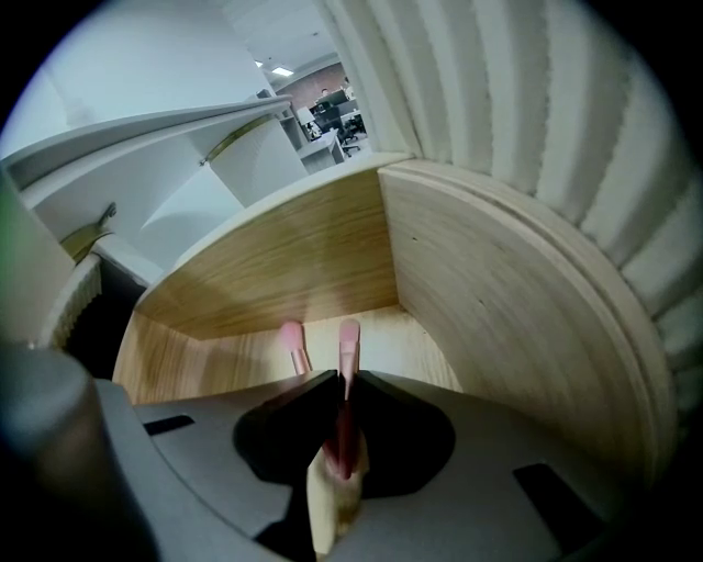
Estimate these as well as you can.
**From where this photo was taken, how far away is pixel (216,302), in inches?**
Roughly 4 in.

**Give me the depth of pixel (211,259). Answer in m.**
Roughly 0.07 m from the viewpoint.

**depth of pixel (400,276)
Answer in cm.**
It's roughly 8 cm from the lens.

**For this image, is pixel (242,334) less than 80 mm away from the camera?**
no

